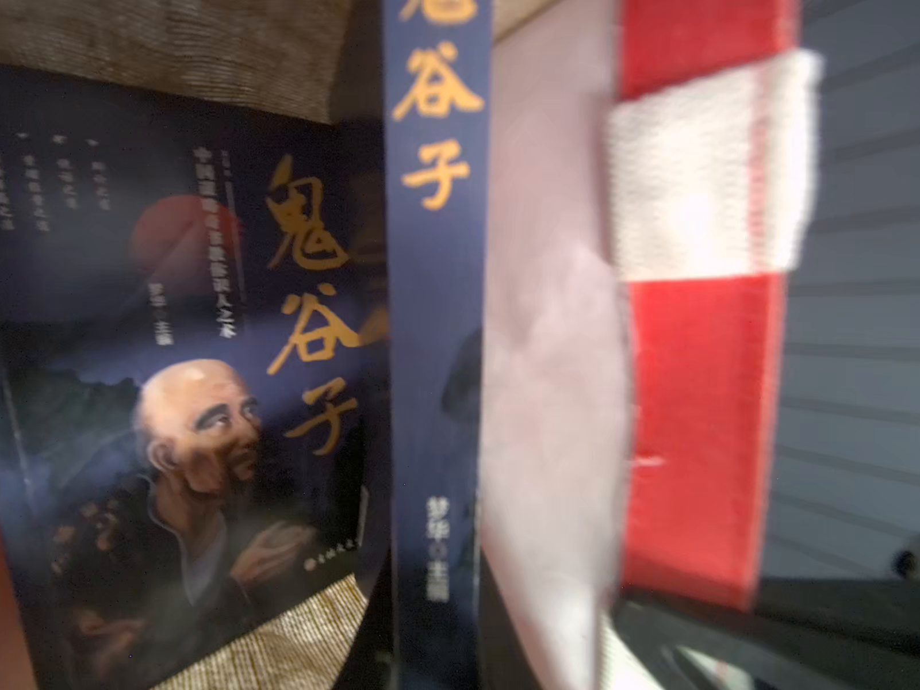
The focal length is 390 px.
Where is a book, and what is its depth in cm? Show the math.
Position in the image: (157, 274)
Endpoints: (116, 86), (245, 632)
Span in the image = sqrt((245 - 116)**2 + (632 - 86)**2) = 561 px
True span ~ 18.1 cm
Depth = focal length * true span / span in the image = 390 * 18.1 / 561 = 12.6 cm
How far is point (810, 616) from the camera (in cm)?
9.2
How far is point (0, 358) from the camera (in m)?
0.105
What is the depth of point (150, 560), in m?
0.130
